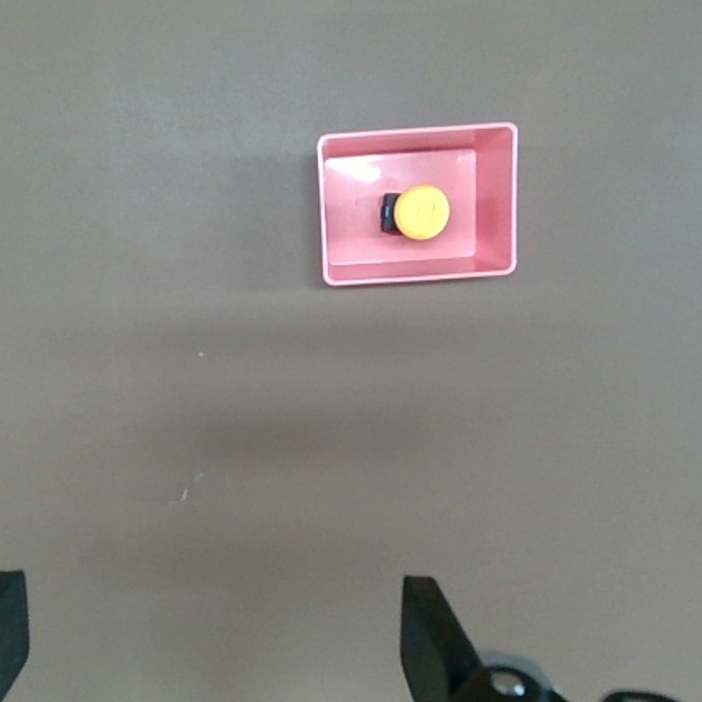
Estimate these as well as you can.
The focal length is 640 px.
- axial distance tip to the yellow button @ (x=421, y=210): 31.0 centimetres
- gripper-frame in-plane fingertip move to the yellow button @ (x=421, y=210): right 12.7 centimetres, up 13.3 centimetres
